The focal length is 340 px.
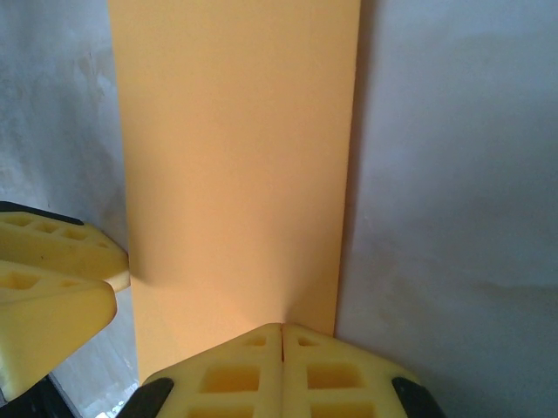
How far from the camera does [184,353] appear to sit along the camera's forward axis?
0.135 m

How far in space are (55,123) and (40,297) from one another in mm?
105

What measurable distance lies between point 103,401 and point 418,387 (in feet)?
0.812

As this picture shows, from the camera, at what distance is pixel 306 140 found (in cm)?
7.5

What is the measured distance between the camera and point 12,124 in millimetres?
222

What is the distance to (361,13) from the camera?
2.40 inches

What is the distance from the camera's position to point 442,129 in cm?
5.7

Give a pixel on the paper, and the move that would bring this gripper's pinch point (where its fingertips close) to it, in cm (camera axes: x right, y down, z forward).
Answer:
(235,157), offset (-1.2, -5.0, -0.3)

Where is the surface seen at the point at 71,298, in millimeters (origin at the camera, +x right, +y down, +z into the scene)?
(-69, 28, 113)

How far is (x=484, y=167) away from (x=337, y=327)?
1.90 inches

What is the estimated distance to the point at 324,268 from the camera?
0.079 m

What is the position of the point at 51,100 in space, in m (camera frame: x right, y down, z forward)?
(-0.113, -0.056, 0.168)

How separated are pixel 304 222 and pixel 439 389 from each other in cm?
4.4

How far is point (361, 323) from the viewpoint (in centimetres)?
7.7

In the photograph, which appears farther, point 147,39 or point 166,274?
point 166,274

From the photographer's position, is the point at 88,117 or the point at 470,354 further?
the point at 88,117

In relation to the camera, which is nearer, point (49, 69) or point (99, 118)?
point (99, 118)

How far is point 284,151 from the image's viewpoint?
80mm
